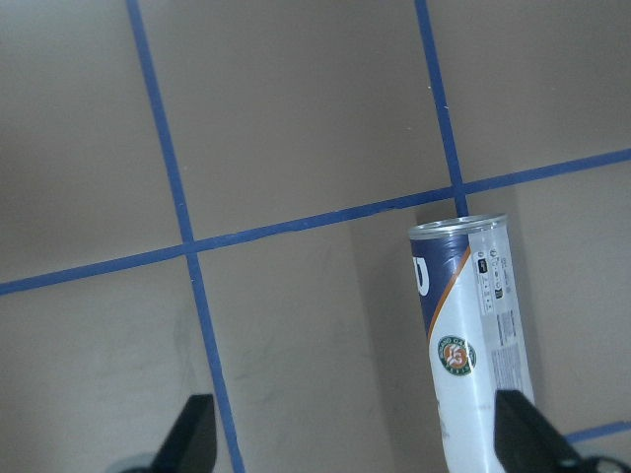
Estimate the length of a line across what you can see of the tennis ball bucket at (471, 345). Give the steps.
True span: about 7.0 cm
Edge pixels: (429, 353), (524, 338)
Span in pixels = sqrt((524 - 429)^2 + (353 - 338)^2) = 96 px
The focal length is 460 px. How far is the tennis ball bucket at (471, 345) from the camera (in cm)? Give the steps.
Distance = focal length * true span / span in pixels = 460 * 7.0 / 96 = 33.5 cm
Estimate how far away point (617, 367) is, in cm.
40.7
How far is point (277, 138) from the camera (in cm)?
38.8
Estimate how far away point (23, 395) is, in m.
0.394
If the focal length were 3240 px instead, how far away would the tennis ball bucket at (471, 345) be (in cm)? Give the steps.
Distance = focal length * true span / span in pixels = 3240 * 7.0 / 96 = 236.2 cm
